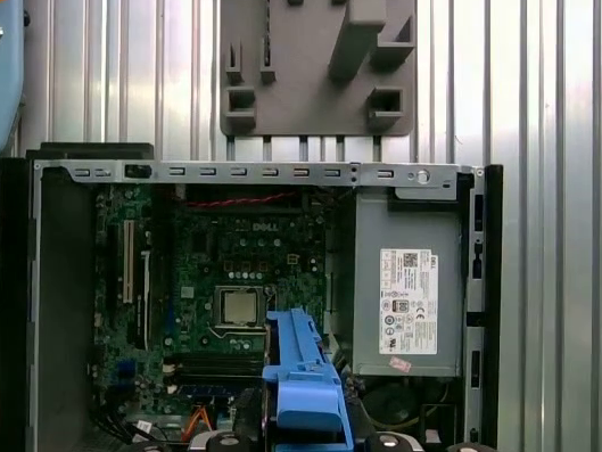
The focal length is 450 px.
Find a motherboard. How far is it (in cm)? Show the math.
Location: (192, 274)
Edge pixels: (95, 300), (326, 307)
Size in the image = √((326 - 95)² + (307 - 300)²) = 231 px
Real size ≈ 24.4 cm
Distance = focal length × real size / size in the image = 450 × 24.4 / 231 = 47.5 cm
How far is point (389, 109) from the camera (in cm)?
46.4
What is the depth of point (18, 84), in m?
0.455
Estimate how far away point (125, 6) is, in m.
0.493
